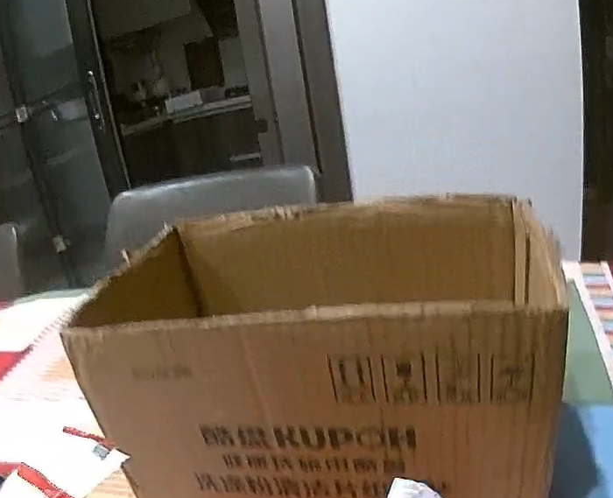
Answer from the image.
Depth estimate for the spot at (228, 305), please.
38.4 cm

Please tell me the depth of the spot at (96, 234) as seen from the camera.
181.6 cm

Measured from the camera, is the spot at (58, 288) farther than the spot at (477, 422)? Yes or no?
Yes

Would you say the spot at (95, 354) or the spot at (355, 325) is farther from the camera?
The spot at (95, 354)

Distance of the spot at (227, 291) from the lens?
38.0 cm

